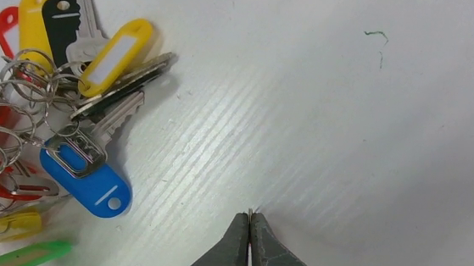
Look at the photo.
Operator: How far is the yellow tag at (x=132, y=36) displaced sideways from the gripper fingers in inches?
Robot: 2.3 in left.
Operator: From the tips of the fingers, how far forward along the approach axis is the yellow tag at (x=132, y=36) in inches?
Robot: 3.0 in.
